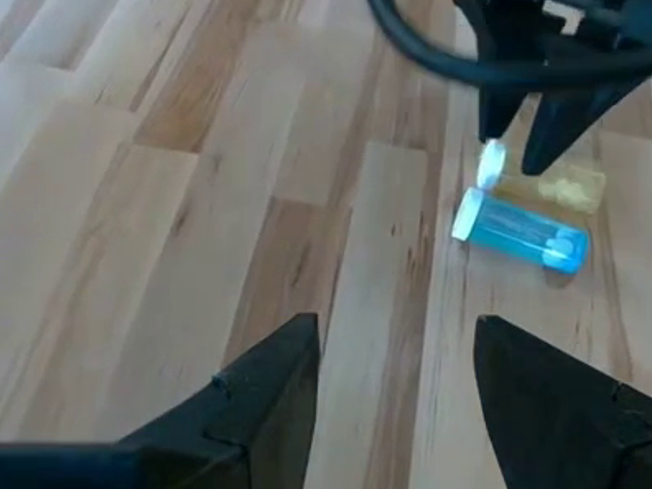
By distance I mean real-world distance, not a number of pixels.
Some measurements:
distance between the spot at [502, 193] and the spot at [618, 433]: 24.2 centimeters
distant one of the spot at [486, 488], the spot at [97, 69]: the spot at [97, 69]
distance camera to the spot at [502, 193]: 28.8 centimeters
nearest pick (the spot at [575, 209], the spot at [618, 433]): the spot at [618, 433]
